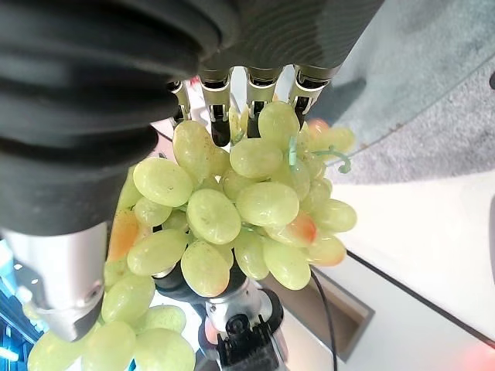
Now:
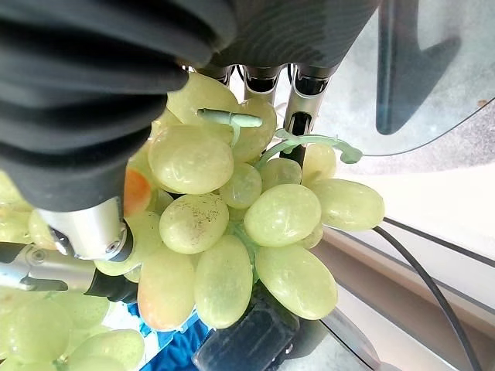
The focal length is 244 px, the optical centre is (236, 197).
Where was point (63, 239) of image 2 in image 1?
on the gripper
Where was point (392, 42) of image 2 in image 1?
hidden
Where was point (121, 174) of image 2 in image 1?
on the gripper
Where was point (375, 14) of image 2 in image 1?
hidden
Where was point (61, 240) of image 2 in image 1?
on the gripper
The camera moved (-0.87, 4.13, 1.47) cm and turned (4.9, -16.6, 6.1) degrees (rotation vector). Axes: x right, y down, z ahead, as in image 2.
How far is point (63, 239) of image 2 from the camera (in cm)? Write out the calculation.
Match in image 1: it moves with the camera, so can't triangulate
Estimated depth ≈ 7.0 cm
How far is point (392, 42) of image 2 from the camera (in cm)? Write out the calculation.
Match in image 1: hidden, so can't triangulate
Estimated depth ≈ 47.3 cm
